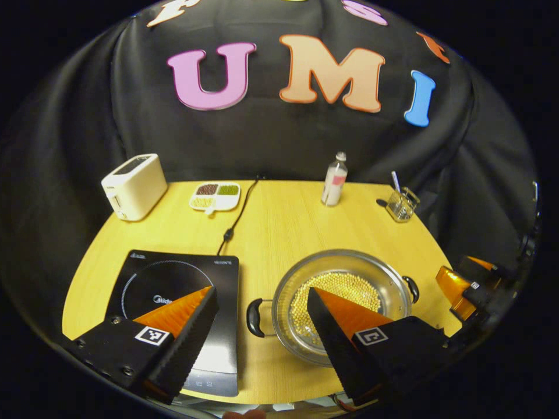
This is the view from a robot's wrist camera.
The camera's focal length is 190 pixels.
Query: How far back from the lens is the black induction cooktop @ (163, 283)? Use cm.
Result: 27.5
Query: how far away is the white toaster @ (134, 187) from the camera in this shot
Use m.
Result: 0.415
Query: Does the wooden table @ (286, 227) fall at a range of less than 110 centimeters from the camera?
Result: Yes.
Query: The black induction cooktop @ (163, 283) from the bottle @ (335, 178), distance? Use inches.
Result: 20.6
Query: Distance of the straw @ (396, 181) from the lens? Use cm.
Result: 53.7
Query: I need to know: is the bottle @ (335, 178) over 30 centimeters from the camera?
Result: Yes.
